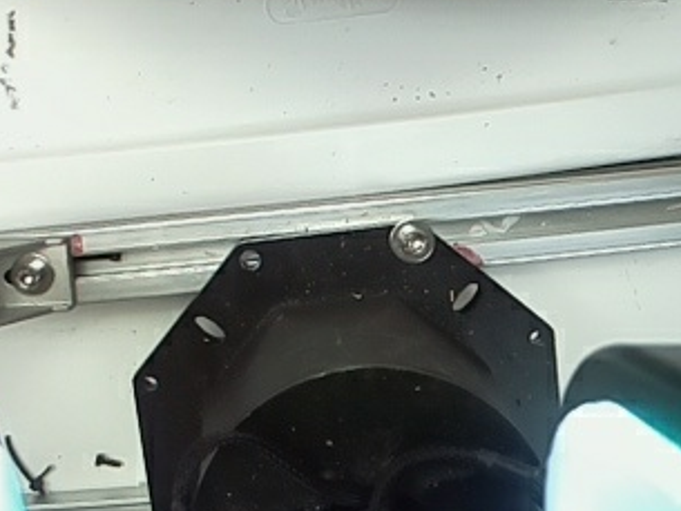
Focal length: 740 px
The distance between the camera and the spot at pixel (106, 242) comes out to 285 mm.
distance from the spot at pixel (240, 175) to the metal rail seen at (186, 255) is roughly 38 mm
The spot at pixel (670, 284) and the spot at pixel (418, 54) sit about 134 mm from each other.
